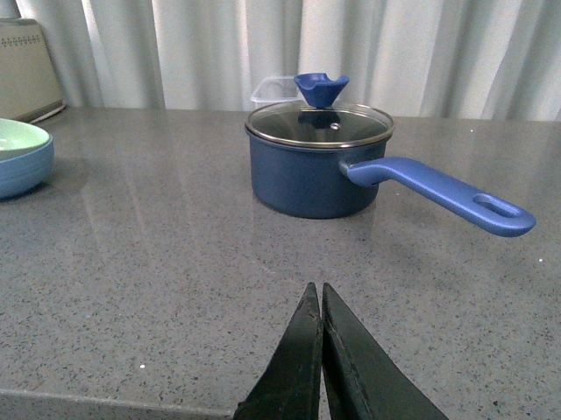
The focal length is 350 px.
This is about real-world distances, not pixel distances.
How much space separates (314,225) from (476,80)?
582 mm

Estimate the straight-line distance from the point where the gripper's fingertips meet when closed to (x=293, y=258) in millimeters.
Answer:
233

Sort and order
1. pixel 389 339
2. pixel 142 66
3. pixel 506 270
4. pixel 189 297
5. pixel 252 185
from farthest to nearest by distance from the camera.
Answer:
pixel 142 66 > pixel 252 185 > pixel 506 270 > pixel 189 297 > pixel 389 339

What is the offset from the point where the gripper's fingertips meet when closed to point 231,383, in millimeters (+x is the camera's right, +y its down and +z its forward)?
(-39, 87, 122)

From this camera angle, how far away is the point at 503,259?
332mm

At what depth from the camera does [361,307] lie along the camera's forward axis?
279 millimetres

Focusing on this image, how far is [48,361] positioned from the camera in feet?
0.77

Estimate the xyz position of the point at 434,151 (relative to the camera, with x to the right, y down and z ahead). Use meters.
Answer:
(0.257, -0.105, 0.581)

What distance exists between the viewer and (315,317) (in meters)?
0.08

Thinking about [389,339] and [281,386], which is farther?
[389,339]

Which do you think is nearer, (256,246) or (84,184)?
(256,246)

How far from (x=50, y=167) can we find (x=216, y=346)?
380 mm

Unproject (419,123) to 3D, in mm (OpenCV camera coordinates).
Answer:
(286, -187, 717)

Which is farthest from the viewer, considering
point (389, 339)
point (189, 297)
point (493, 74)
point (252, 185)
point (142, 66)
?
point (142, 66)

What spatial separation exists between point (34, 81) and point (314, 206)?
2.294 feet

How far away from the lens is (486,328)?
0.26 metres

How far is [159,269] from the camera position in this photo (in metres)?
0.32

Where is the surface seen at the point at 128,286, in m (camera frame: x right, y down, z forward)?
(-0.131, 0.062, 0.298)

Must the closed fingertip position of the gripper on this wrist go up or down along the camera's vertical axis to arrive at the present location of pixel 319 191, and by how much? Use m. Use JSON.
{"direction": "up", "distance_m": 0.047}

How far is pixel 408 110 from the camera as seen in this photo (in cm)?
75.7

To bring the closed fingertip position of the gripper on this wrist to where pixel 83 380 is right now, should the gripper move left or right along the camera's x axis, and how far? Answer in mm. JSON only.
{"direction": "left", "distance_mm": 136}

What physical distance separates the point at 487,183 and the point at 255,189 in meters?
0.32

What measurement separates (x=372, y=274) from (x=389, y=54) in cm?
56.3

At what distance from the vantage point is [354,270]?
31.7 cm

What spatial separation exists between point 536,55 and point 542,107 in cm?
10.7

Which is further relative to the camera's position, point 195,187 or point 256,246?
point 195,187

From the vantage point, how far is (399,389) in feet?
0.20
